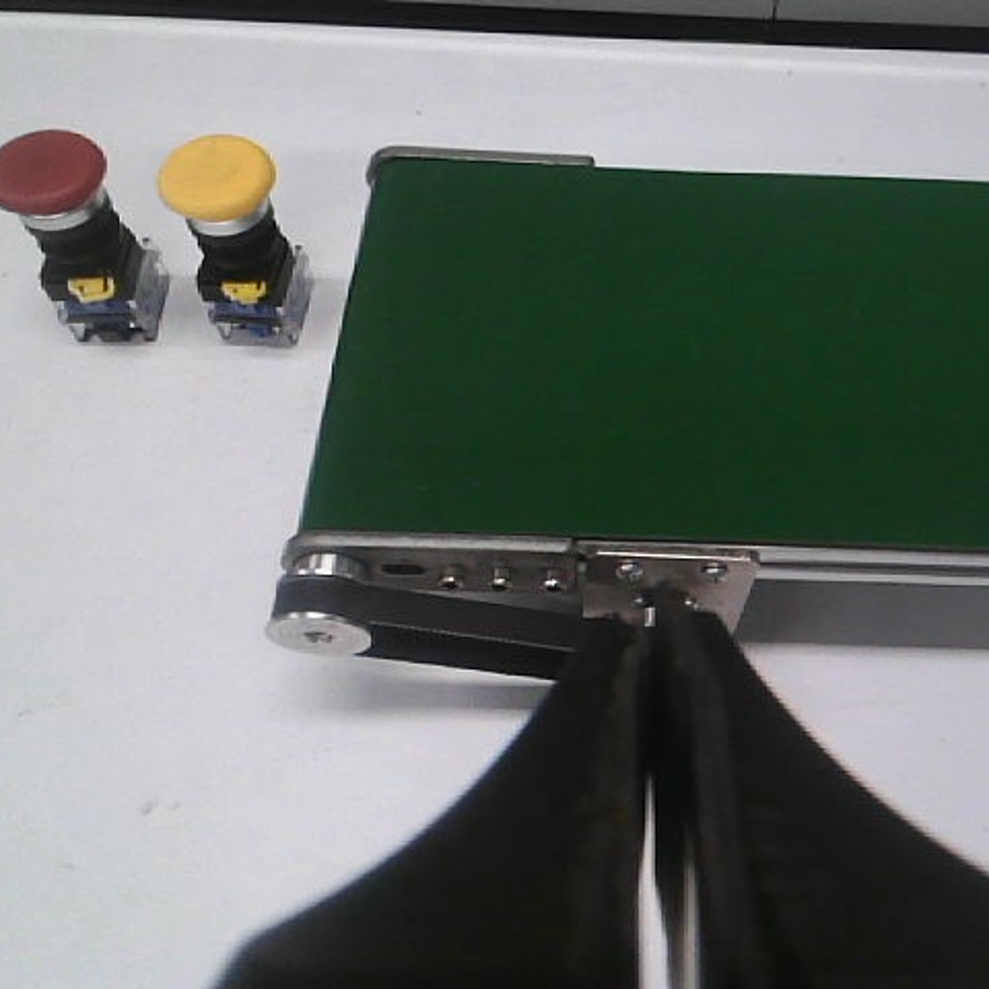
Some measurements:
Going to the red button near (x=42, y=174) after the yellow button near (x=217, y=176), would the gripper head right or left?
left

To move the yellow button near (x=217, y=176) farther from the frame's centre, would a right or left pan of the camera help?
right

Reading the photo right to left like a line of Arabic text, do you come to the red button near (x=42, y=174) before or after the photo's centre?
after

